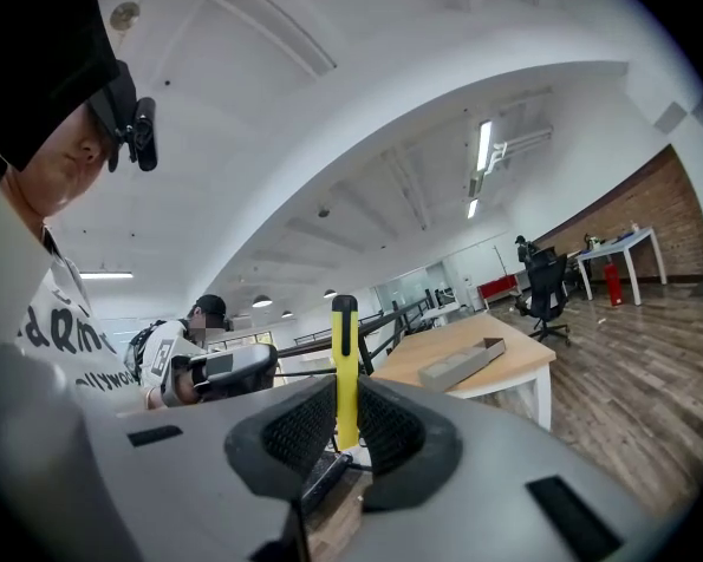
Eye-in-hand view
depth from camera for the spot at pixel (229,176)
Answer in feet. Answer: about 7 ft
Say which is more distant from the camera: the spot at pixel (278,206) or the spot at pixel (202,223). Answer: the spot at pixel (202,223)
how about the spot at pixel (392,136), is it farther than 1.9 ft from the camera Answer: yes
Work out how far the spot at pixel (209,171) is from the camera's viewpoint. Answer in feet. Answer: about 6 ft
Straight-line distance, the spot at pixel (200,195) to the spot at pixel (278,206) (feet)? Answer: about 6 ft
i need the depth for the spot at pixel (200,195)
Answer in feet. Answer: about 7 ft
What's the distance to the spot at pixel (202,174) from the camera position (feet)? Answer: about 6 ft
